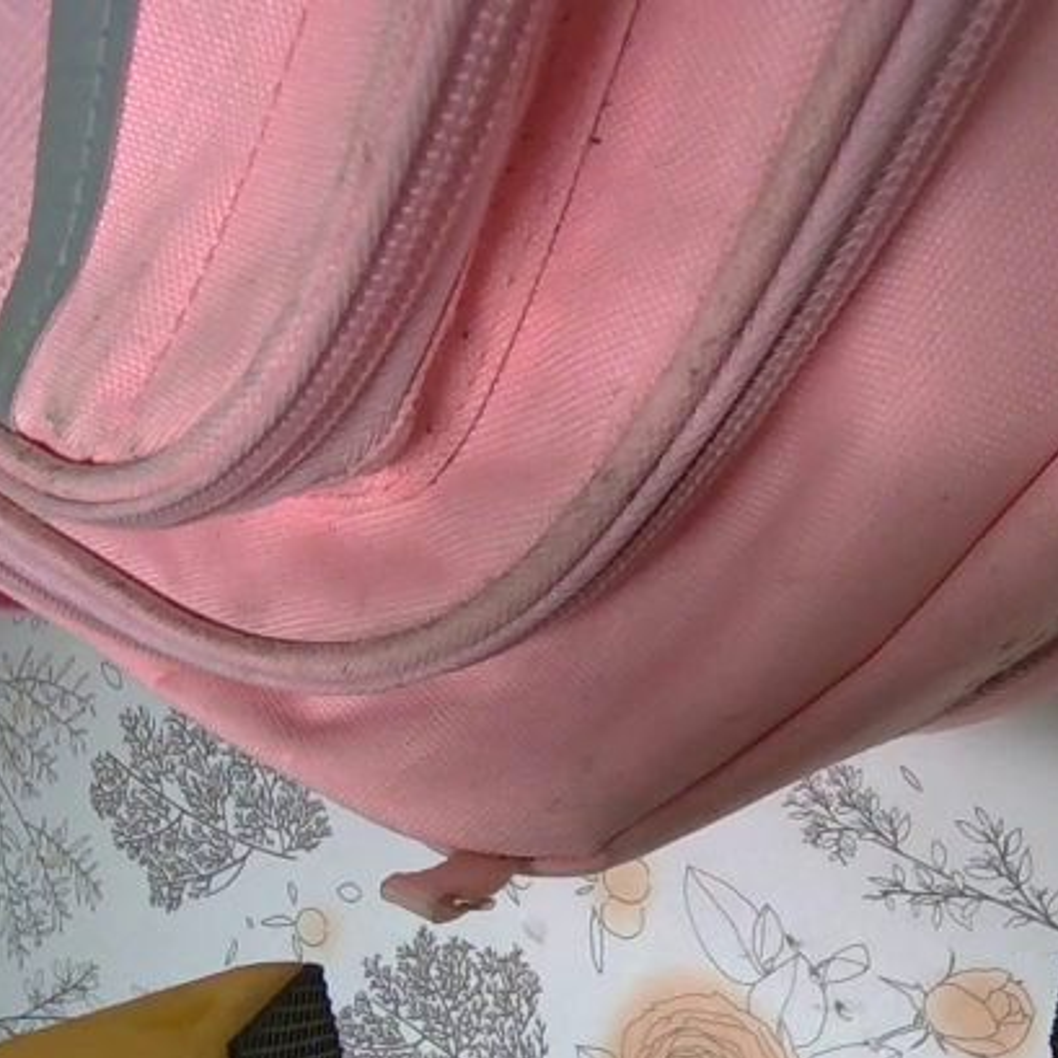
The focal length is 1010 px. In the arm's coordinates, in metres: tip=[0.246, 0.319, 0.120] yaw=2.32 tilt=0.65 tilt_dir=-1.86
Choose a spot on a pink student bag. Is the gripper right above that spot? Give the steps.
Pink student bag: at (575, 420)
Going straight down, the gripper lands at: (888, 860)
Error right in the picture ≈ -0.011 m
Error up in the picture ≈ 0.057 m
Picture right, in the arm's axes = (cos(yaw), sin(yaw)) = (cos(2.32), sin(2.32)) = (-0.681, 0.732)
Picture up, in the arm's axes = (-sin(yaw), cos(yaw)) = (-0.732, -0.681)
Move = error right * picture right + error up * picture up = -0.011 * (-0.681, 0.732) + 0.057 * (-0.732, -0.681) = (-0.034, -0.047) m
Goal = tip + move = (0.246, 0.319) + (-0.034, -0.047) = (0.212, 0.272) m
Distance to move = sqrt((-0.034)^2 + (-0.047)^2) = 0.058 m
Lined up (within 0.02 m)? 0.058 >= 0.02, so no
